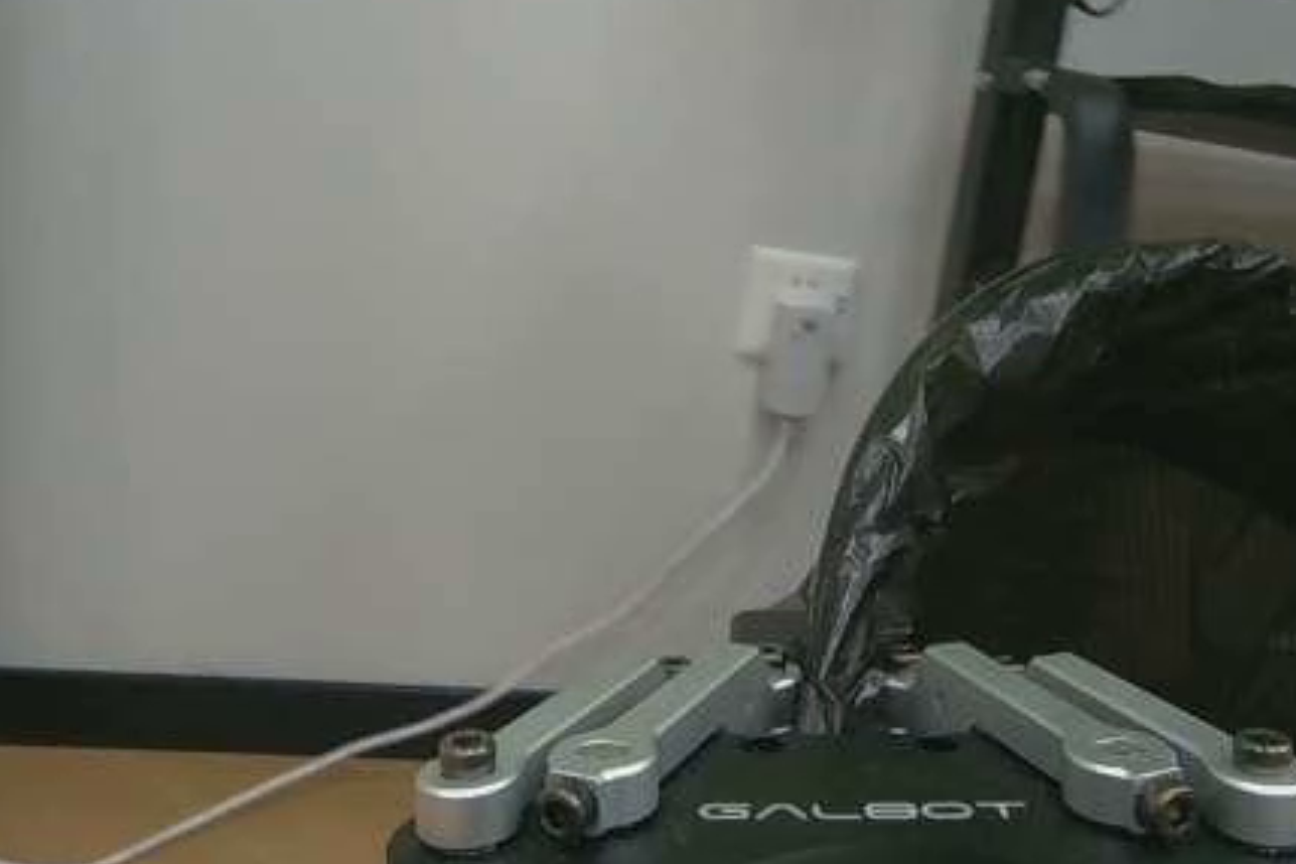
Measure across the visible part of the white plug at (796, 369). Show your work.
Actual size ≈ 9.9 cm
Edges: (785, 418), (814, 292)
Apparent size = √((814 - 785)² + (418 - 292)²) = 129 px
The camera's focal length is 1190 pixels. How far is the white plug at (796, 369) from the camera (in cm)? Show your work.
Depth = focal length × actual size / apparent size = 1190 × 9.9 / 129 = 91.3 cm
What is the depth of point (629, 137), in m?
0.871
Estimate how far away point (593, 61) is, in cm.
85.4
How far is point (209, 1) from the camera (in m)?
0.794
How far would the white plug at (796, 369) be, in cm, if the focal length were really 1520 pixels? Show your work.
Depth = focal length × actual size / apparent size = 1520 × 9.9 / 129 = 116.7 cm
